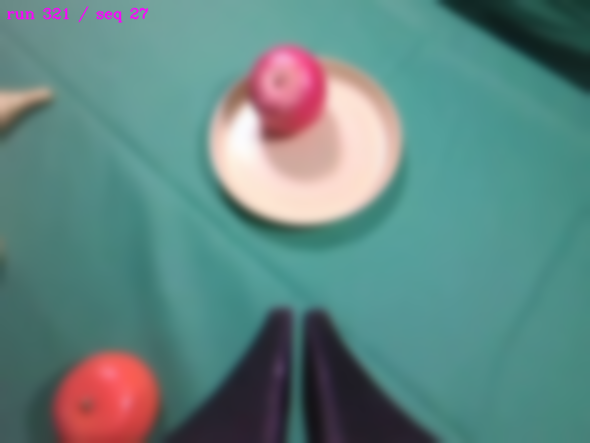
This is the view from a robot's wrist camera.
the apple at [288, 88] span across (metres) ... 0.07
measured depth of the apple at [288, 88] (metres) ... 0.40
